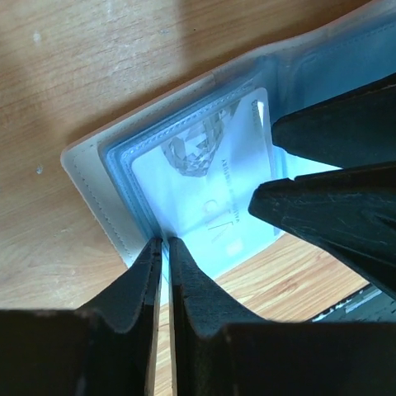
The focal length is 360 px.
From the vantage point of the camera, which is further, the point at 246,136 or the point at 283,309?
the point at 283,309

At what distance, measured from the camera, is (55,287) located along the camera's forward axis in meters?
0.145

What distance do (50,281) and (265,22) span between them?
128mm

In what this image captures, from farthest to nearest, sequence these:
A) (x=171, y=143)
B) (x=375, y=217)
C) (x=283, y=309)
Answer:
(x=283, y=309), (x=171, y=143), (x=375, y=217)

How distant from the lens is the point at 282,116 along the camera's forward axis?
0.471 feet

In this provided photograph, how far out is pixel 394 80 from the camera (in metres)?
0.114

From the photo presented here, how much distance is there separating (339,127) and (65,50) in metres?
0.092

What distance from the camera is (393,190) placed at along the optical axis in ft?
0.294

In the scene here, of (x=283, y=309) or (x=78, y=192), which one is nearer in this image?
(x=78, y=192)

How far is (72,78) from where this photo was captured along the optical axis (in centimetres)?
10.5

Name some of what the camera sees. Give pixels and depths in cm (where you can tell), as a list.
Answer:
- credit card (199, 177): 13.4 cm
- clear pocket (118, 164)
- card holder (91, 185): 12.4 cm

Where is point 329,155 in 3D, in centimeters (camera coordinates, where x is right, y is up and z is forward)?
(4.9, 1.6, 13.8)

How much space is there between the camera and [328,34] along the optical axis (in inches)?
5.44

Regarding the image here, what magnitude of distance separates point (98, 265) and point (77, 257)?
0.038ft

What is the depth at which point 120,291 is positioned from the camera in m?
0.086

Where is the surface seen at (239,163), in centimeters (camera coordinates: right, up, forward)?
(1.6, 1.3, 14.0)

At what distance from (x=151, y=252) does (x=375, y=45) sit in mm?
118

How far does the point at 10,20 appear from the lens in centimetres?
8.9
